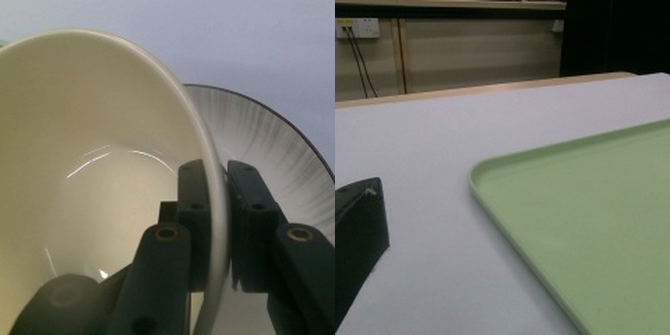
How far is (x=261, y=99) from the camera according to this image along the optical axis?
0.178 metres

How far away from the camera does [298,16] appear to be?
7.49 inches

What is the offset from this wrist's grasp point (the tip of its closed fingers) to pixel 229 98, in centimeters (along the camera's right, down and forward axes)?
(1.6, -4.4, 4.4)

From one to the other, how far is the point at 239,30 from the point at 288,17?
1.26 inches

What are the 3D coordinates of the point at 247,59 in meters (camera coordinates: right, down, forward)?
(0.052, -0.070, 0.192)

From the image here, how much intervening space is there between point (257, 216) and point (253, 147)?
0.089 m

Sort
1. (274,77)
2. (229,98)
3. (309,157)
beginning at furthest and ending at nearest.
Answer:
(274,77)
(229,98)
(309,157)

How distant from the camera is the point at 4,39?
29.8cm

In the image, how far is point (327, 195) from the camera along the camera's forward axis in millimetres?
125

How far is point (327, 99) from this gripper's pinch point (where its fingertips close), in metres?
0.101

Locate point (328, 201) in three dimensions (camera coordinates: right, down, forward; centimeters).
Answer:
(6.9, 1.5, 12.4)

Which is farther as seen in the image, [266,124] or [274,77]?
[274,77]

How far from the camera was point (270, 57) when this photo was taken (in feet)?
0.611

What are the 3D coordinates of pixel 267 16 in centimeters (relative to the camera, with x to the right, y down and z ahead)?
(6.7, -10.2, 19.9)

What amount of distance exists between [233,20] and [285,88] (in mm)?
69

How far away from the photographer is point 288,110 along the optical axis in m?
0.170

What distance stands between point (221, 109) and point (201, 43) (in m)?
0.076

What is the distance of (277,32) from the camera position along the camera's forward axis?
19.1 cm

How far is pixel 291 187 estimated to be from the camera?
5.50 inches

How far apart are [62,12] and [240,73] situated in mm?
188

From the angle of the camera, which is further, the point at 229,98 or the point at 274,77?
the point at 274,77

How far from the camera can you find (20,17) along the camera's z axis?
0.304 metres

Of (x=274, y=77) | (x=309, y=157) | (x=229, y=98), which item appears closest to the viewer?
(x=309, y=157)

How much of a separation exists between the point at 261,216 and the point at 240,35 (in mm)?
167
